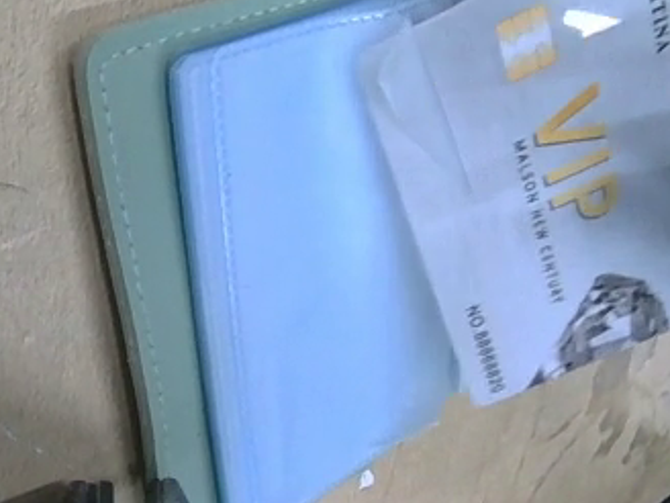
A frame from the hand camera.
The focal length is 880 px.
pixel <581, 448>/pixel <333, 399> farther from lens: Pixel <581, 448>
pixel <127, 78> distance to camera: 12.6 centimeters
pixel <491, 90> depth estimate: 17.0 centimeters
